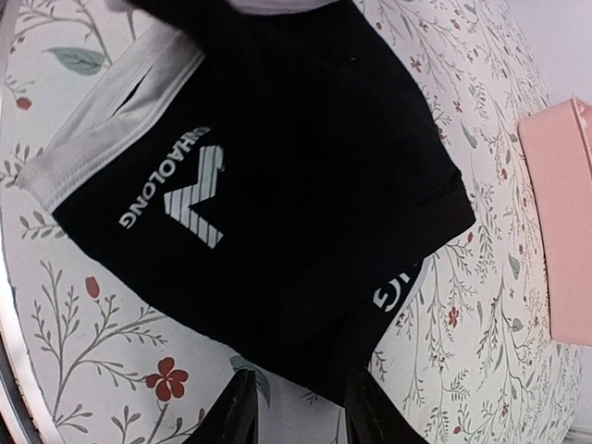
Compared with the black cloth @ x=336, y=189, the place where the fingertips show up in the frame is lower.
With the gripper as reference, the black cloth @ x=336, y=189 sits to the right.
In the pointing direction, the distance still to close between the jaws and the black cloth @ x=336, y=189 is 3 inches.
